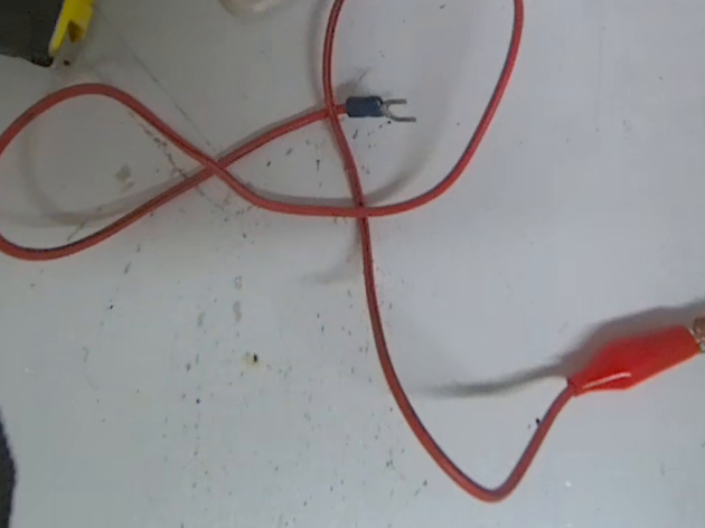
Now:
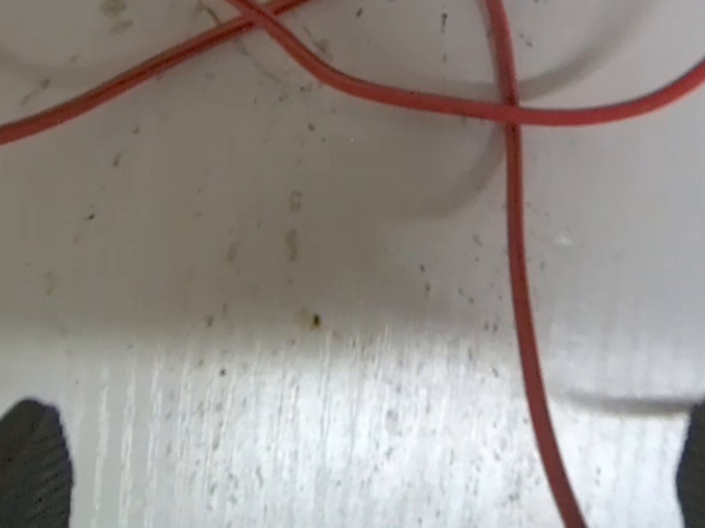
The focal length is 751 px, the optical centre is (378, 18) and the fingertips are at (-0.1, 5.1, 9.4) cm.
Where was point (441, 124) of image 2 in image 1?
[322, 223]
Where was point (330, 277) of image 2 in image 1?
[262, 329]
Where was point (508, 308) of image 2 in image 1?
[370, 332]
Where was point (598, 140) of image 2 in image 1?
[410, 222]
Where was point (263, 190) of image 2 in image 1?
[217, 277]
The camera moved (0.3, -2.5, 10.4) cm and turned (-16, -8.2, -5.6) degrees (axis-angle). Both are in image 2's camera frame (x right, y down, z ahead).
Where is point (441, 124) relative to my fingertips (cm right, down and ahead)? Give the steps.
Same point in image 1: (322, 223)
Lens distortion: small, but non-square pixels can throw off triangulation
Estimated depth ≈ 13.8 cm
Right of the camera ≈ 1.2 cm
Down from the camera ≈ 1.8 cm
Offset = (right, down, depth) - fingertips = (1.2, 1.8, 13.8) - (-0.1, 5.1, 9.4) = (1.3, -3.3, 4.4) cm
Would closing now pinch that exact spot? no
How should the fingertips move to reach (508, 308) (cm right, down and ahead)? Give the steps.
Same point in image 1: (370, 332)
Lens distortion: small
With the camera's turn undone = (370, 332) rotated by (16, 8.2, 5.6) degrees = (456, 110)
Parallax in y = 110 - 308 = -198 px
Pixels from centre = 110 - 18 = 92 px
Depth = (focal length × move down - pixels from centre × move ahead) / parallax = (751 × (-2.5) - 92 × 10.4) / (-198) = (-1877.5 - 956.8) / (-198) = -2834.3 / (-198) = 14.3 cm
Right of the camera ≈ 2.5 cm
Down from the camera ≈ 5.2 cm
Offset = (right, down, depth) - fingertips = (2.5, 5.2, 14.3) - (-0.1, 5.1, 9.4) = (2.6, 0.1, 4.9) cm
Would closing now pinch that exact spot? no
